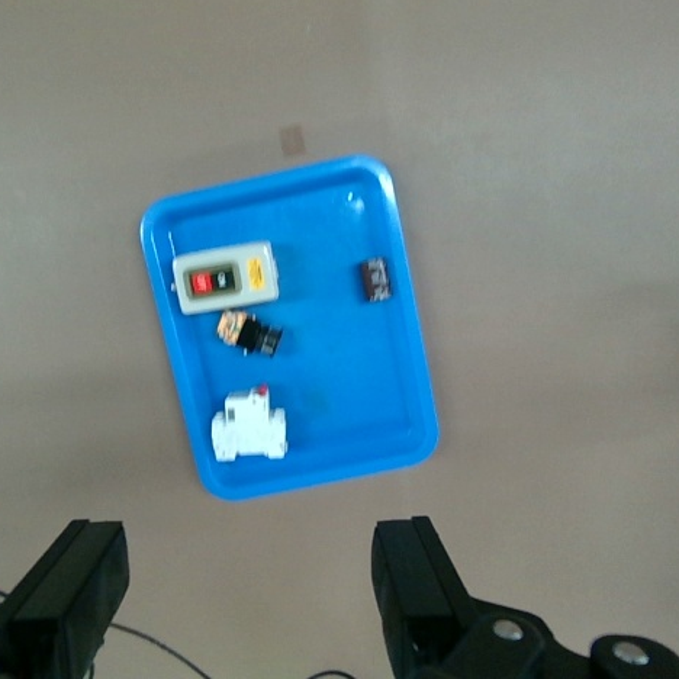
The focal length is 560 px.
Input: Find the true width of the blue tray @ (347,375). (Unit: mm)
Output: 261
Input: What is the depth value of the blue tray @ (347,375)? (Unit: mm)
Output: 624
